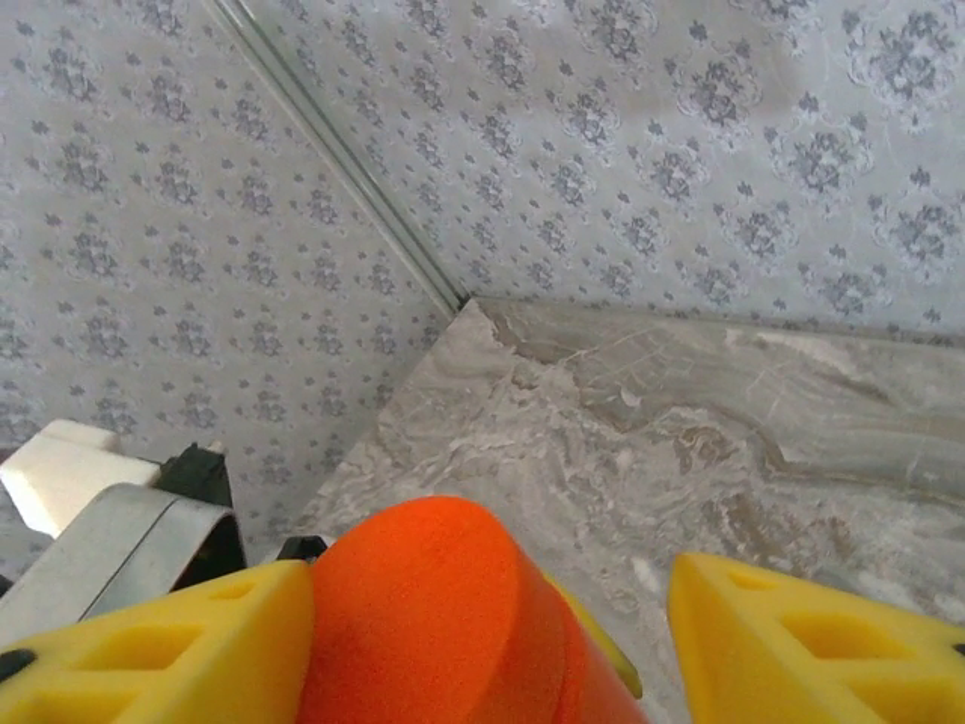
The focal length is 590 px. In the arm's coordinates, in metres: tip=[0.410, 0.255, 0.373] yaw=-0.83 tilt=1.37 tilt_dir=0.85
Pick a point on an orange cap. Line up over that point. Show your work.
Orange cap: at (438, 604)
Spot straight below the gripper: (491, 585)
Error right in the picture: about -0.004 m
Error up in the picture: about -0.007 m
Picture right, in the arm's axes = (cos(yaw), sin(yaw)) = (cos(-0.83), sin(-0.83)) = (0.675, -0.738)
Picture up, in the arm's axes = (-sin(yaw), cos(yaw)) = (0.738, 0.675)
Move = error right * picture right + error up * picture up = -0.004 * (0.675, -0.738) + (-0.007) * (0.738, 0.675) = (-0.008, -0.002) m
Target = tip + move = (0.410, 0.255) + (-0.008, -0.002) = (0.402, 0.253) m
Distance to move = sqrt((-0.008)^2 + (-0.002)^2) = 0.008 m
Lined up to begin with (within 0.02 m)? 0.008 < 0.02, so yes
